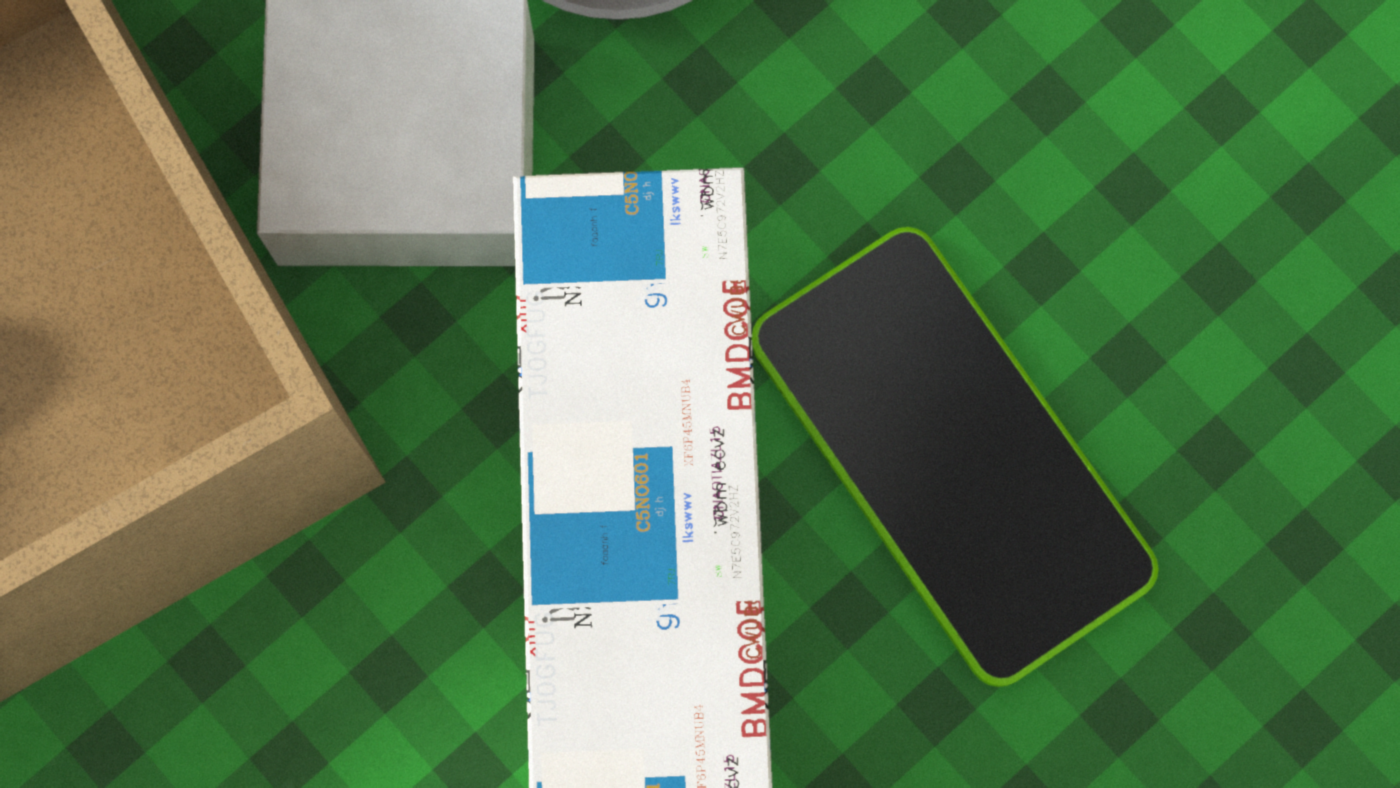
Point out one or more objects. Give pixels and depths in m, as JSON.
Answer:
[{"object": "box", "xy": [394, 131], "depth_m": 0.787}]

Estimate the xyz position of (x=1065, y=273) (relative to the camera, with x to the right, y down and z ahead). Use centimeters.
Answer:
(11.9, -3.9, 82.1)

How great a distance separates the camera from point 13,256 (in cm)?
81.8

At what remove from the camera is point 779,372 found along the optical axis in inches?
31.73

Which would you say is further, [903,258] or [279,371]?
[903,258]

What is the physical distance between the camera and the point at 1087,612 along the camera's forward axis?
79.1 centimetres

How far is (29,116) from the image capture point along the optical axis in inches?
32.60

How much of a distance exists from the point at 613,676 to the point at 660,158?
274 millimetres

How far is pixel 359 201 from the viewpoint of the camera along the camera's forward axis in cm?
78.3

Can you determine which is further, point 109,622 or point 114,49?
point 109,622

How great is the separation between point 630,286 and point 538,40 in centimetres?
24.2

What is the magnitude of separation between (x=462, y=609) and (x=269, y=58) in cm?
18.4

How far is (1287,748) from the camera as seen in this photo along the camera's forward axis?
790 millimetres

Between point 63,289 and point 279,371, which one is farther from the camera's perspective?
point 63,289

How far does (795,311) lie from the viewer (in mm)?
810

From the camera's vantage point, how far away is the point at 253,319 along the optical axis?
69.4cm

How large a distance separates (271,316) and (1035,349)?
0.845 feet

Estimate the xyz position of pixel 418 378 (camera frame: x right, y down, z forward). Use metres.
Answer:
(-0.091, -0.005, 0.814)
